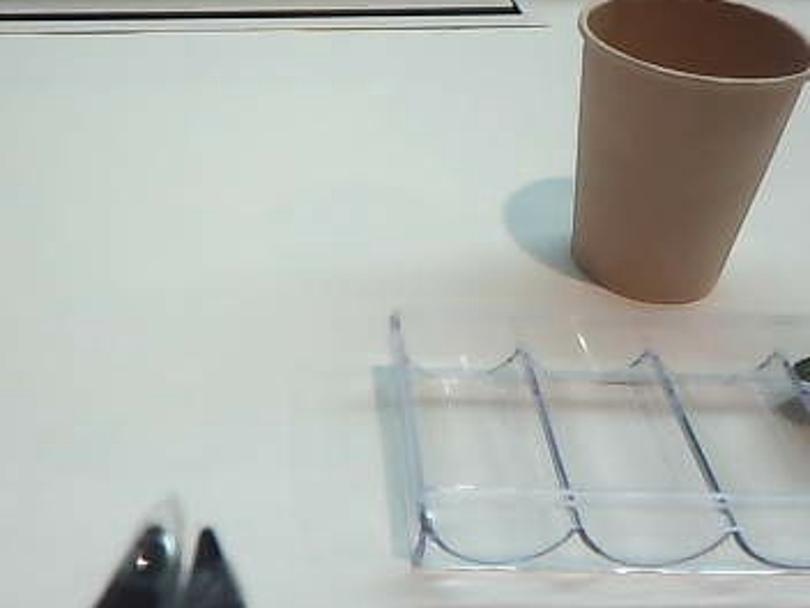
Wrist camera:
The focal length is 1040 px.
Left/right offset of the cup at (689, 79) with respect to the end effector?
134 mm right
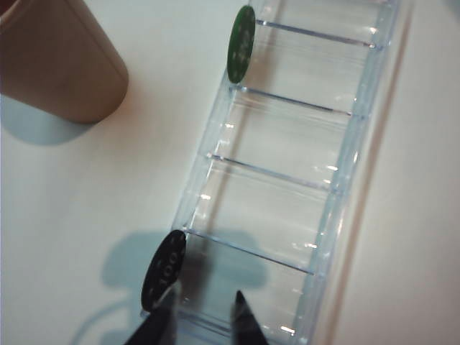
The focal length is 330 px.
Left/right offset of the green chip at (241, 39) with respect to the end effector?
11 mm right
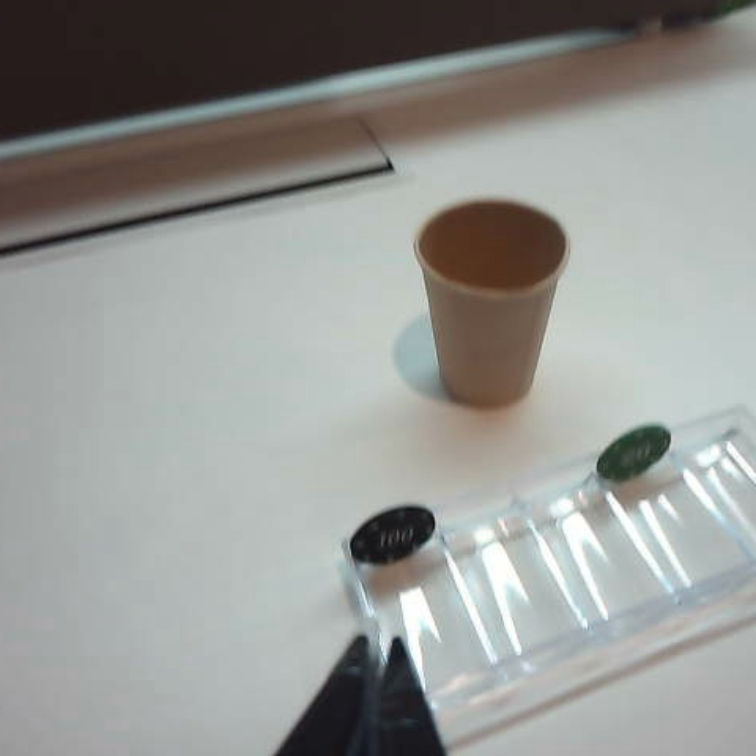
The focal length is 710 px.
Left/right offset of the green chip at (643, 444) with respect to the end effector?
100 mm right
